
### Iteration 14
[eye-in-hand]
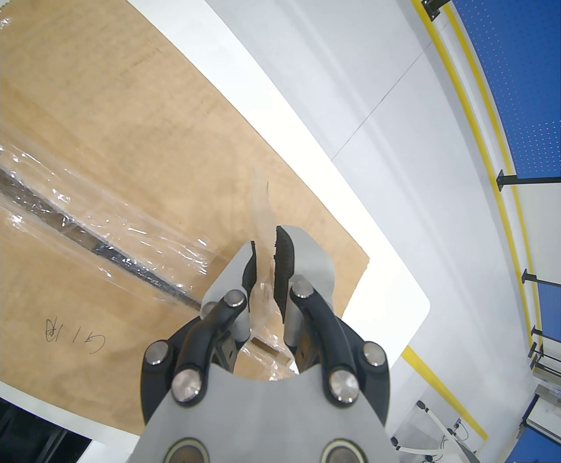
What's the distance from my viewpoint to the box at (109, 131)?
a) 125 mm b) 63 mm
a)
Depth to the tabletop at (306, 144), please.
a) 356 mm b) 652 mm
a)

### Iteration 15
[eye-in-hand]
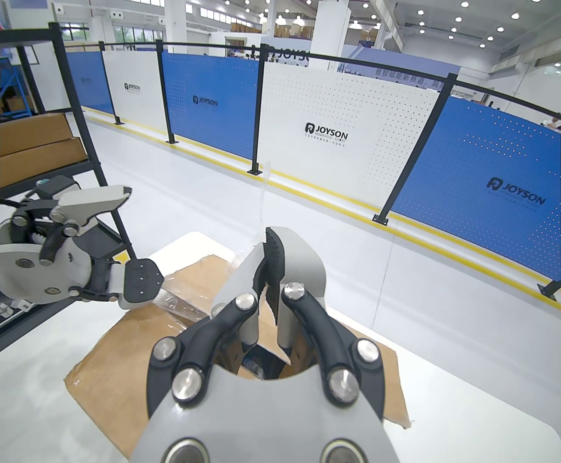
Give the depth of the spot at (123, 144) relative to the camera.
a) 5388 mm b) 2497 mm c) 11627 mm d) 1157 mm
b)
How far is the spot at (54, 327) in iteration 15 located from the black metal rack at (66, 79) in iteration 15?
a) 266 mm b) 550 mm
b)
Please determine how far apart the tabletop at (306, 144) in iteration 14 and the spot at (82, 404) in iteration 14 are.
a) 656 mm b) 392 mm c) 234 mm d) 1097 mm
b)
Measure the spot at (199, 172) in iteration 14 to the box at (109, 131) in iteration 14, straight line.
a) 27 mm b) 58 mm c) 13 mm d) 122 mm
b)
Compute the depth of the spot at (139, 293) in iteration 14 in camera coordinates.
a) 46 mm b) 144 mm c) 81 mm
b)
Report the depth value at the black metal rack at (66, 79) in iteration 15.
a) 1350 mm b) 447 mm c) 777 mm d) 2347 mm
b)
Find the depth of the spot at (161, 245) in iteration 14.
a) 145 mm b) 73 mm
a)
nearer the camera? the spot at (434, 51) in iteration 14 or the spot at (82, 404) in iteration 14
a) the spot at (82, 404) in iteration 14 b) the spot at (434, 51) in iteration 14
a)
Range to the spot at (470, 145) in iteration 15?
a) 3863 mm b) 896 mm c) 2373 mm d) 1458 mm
d)
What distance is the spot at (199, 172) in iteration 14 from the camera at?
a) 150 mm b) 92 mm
a)
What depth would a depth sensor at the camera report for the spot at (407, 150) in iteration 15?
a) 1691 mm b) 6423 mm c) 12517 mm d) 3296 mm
a)
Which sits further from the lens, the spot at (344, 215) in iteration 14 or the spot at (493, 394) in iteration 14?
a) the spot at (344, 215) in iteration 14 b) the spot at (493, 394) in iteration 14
b)
